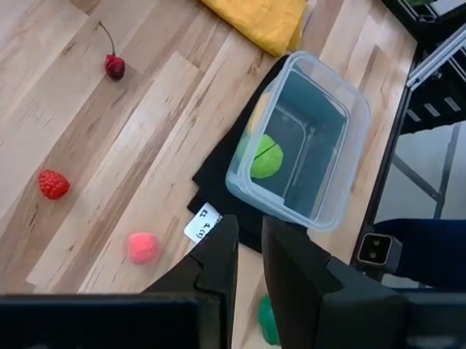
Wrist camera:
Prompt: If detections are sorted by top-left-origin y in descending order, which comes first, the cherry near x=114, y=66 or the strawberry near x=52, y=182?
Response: the strawberry

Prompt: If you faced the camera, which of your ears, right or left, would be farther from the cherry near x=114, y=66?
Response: left

